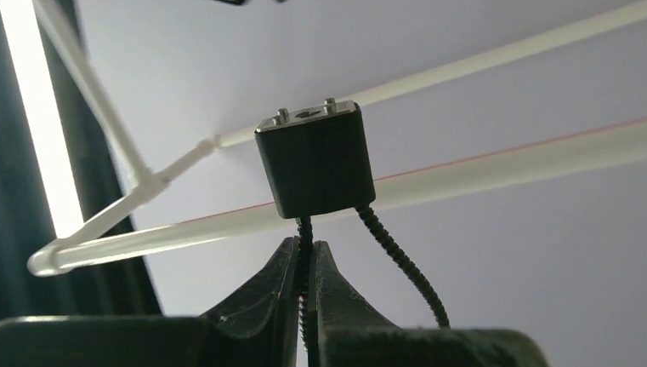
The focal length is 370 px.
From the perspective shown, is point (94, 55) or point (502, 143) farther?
point (94, 55)

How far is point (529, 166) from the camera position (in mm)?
241

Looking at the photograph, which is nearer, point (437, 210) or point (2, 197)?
point (437, 210)

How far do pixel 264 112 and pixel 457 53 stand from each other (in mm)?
374

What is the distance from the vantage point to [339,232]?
73.3 centimetres

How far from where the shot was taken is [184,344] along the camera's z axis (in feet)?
0.106

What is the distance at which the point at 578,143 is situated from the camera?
22.9 cm

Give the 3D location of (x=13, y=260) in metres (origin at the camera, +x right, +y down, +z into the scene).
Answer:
(-0.967, 0.239, 1.134)

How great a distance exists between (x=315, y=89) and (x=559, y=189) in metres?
0.447

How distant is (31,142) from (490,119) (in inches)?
57.16

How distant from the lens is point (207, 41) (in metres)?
0.758

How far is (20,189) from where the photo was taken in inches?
48.21

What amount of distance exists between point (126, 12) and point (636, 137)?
945 mm

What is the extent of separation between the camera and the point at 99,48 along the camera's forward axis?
2.854 feet

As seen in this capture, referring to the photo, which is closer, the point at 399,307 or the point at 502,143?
the point at 502,143

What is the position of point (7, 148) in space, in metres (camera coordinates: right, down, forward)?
(-1.108, -0.122, 1.277)

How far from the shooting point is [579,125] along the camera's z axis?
0.545 metres

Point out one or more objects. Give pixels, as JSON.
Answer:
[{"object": "black cable lock", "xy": [315, 161]}]
